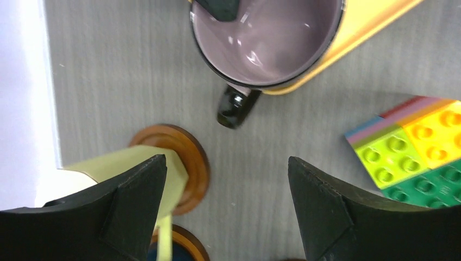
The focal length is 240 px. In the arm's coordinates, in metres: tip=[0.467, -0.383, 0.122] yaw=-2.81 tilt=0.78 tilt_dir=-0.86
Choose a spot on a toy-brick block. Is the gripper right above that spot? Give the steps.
Toy-brick block: at (431, 127)
Where the gripper would land: (260, 135)
Offset right in the picture ~ 0.121 m
Offset up in the picture ~ 0.022 m
Picture right, in the arm's axes = (cos(yaw), sin(yaw)) = (cos(-2.81), sin(-2.81)) = (-0.946, -0.326)
Picture up, in the arm's axes = (-sin(yaw), cos(yaw)) = (0.326, -0.946)
Move = offset right * picture right + offset up * picture up = 0.121 * (-0.946, -0.326) + 0.022 * (0.326, -0.946) = (-0.107, -0.060) m
New position = tip + move = (0.467, -0.383) + (-0.107, -0.060) = (0.360, -0.443) m
Distance to move = sqrt((-0.107)**2 + (-0.060)**2) = 0.123 m
Lined up (within 0.02 m)? 0.123 >= 0.02, so no
